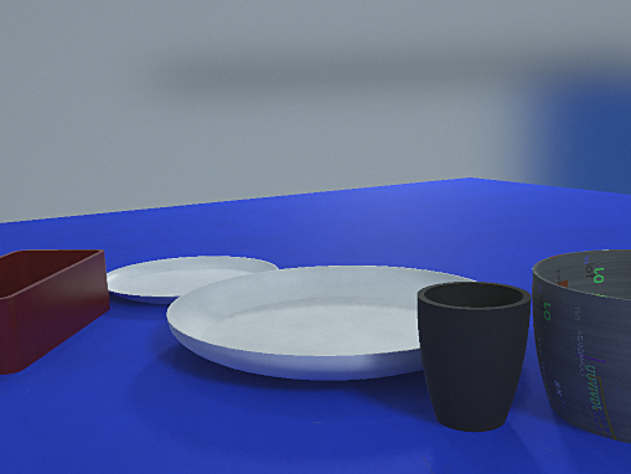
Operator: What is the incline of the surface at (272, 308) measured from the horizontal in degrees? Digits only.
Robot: 1
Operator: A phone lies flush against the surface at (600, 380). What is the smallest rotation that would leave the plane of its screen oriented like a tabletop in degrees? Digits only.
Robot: 80
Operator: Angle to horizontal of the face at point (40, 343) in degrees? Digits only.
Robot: 90
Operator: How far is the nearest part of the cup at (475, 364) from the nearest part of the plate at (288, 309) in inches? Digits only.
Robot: 0.5
